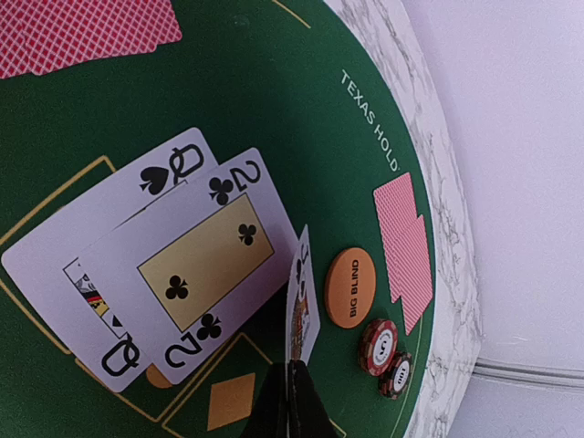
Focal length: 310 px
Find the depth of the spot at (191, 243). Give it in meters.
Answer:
0.116 m
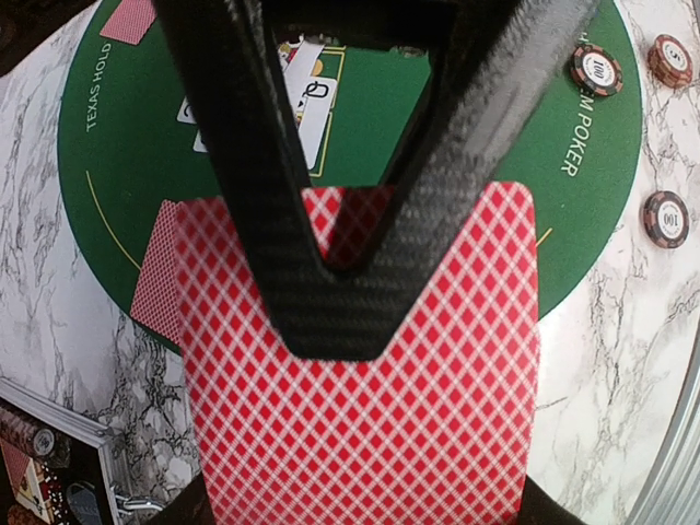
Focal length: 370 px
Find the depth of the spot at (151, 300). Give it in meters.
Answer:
0.230 m
